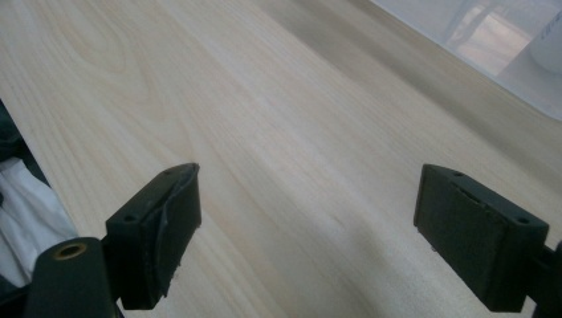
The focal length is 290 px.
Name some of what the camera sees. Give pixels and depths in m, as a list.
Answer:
- bottle [546, 45]: 0.168 m

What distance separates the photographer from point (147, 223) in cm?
6.3

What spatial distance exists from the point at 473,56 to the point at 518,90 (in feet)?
0.101

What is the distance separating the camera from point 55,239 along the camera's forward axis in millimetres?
204

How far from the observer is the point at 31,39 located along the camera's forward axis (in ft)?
0.603

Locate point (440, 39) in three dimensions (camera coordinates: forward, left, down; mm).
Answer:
(174, -97, -73)

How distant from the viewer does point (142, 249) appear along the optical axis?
63mm

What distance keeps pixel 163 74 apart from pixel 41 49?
0.085 metres

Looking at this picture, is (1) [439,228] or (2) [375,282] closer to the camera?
(1) [439,228]

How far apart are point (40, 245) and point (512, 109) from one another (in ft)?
1.027

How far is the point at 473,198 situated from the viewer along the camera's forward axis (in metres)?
0.072

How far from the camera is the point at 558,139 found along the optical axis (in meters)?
0.145

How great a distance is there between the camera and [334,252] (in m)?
0.125

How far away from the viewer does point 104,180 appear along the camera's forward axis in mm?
141

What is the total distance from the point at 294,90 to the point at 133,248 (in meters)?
0.121

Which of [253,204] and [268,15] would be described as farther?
[268,15]

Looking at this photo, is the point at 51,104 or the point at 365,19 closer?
the point at 51,104

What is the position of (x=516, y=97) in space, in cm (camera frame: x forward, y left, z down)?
(15.5, -12.8, -3.3)
